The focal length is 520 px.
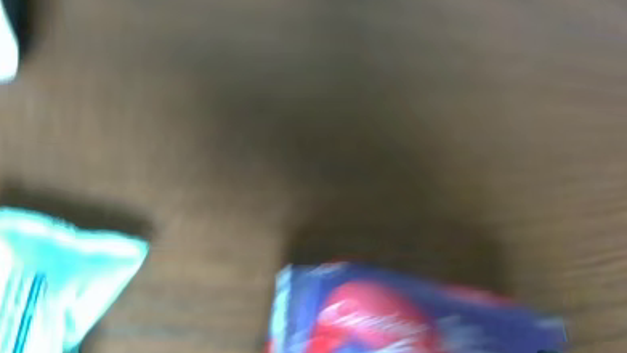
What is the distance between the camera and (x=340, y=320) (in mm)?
212

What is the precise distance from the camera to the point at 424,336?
0.22 metres

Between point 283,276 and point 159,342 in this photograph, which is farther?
point 283,276

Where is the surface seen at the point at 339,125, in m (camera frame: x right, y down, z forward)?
(0.013, -0.028, 0.298)

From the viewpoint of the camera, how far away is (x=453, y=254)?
0.30 meters

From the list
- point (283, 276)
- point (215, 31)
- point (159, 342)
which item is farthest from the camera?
point (215, 31)

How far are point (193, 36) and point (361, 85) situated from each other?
9.9cm

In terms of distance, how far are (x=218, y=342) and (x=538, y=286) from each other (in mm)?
183

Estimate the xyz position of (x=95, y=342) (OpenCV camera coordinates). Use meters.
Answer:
(-0.106, 0.081, 0.238)

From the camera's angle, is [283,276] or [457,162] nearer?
[283,276]

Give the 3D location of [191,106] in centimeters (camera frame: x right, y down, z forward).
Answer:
(-6.6, -3.7, 27.8)

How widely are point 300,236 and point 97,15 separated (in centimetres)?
16.2

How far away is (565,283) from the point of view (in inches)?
12.32

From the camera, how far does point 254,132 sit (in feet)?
0.93

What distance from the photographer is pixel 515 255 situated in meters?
0.31

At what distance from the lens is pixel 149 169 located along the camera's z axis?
10.40 inches

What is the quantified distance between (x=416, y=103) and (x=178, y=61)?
137 mm

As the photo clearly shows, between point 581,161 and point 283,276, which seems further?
point 581,161

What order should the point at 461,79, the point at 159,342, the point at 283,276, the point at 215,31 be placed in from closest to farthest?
the point at 159,342, the point at 283,276, the point at 215,31, the point at 461,79

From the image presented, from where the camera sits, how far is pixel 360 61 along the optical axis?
0.31 metres

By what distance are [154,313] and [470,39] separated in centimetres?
24.4

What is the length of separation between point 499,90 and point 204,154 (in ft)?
0.59

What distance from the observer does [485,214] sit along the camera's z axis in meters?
0.31
